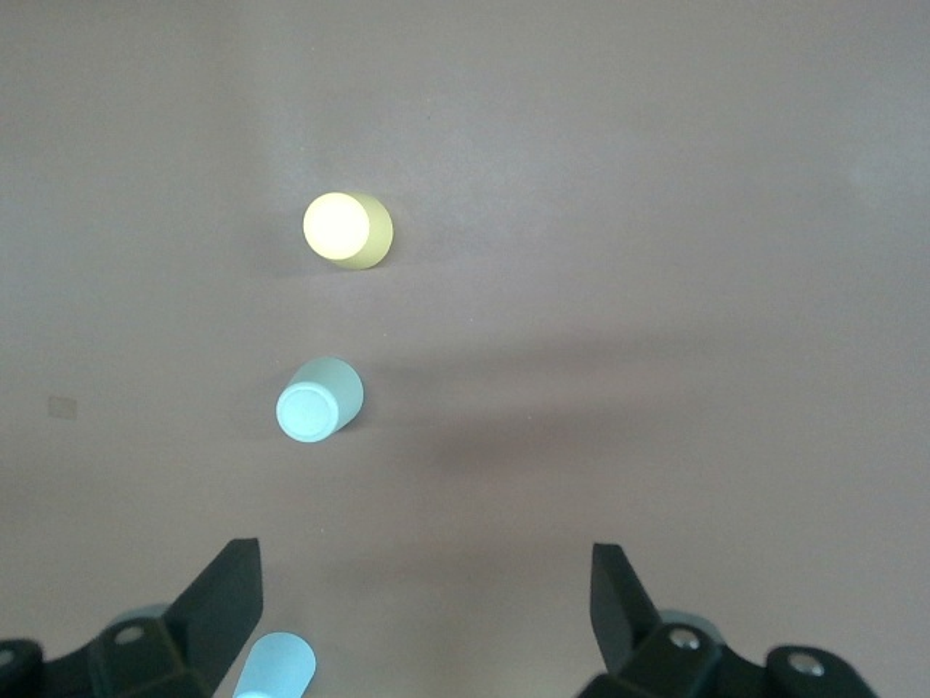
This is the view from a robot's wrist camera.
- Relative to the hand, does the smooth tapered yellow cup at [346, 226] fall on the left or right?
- My answer: left.
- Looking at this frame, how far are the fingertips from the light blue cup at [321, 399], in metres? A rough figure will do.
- About 0.36 m straight-line.
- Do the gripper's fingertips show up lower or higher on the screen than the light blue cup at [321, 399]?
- In the frame, the gripper's fingertips appear lower than the light blue cup at [321, 399].
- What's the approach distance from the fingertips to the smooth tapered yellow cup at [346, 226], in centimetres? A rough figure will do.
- That'd be 33 cm.
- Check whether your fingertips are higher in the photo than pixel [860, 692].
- Yes.
